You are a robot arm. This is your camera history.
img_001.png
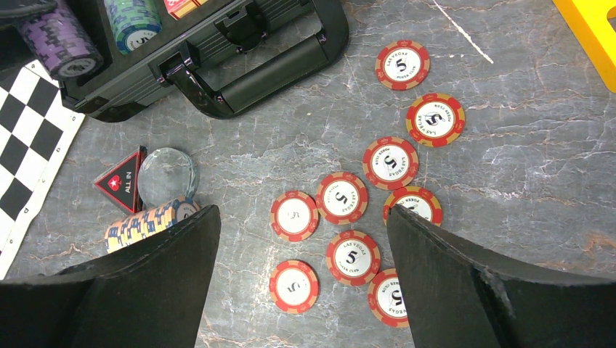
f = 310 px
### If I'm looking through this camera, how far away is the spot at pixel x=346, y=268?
approx. 23.0 cm

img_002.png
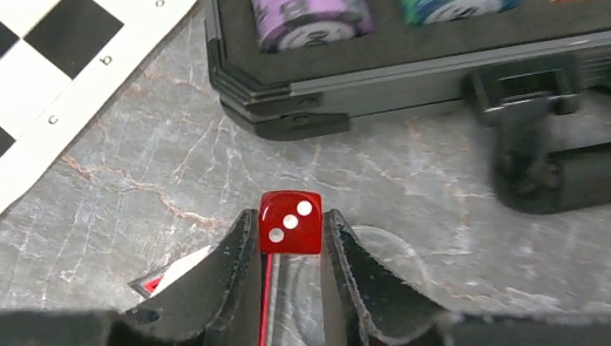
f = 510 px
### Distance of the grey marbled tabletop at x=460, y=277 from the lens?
approx. 21.0 cm

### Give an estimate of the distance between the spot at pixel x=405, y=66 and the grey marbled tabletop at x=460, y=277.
approx. 9.3 cm

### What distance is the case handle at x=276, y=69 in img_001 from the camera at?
approx. 24.5 cm

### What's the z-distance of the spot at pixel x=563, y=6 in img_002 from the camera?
approx. 17.2 cm

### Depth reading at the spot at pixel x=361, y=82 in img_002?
approx. 16.9 cm

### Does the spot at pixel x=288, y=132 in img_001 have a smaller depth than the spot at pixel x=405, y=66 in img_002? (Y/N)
N

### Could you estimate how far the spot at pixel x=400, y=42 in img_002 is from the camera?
approx. 17.2 cm

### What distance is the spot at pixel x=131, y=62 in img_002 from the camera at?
approx. 23.7 cm

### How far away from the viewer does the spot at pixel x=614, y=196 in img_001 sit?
approx. 19.2 cm

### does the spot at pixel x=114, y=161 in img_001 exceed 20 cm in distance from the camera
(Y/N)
Y

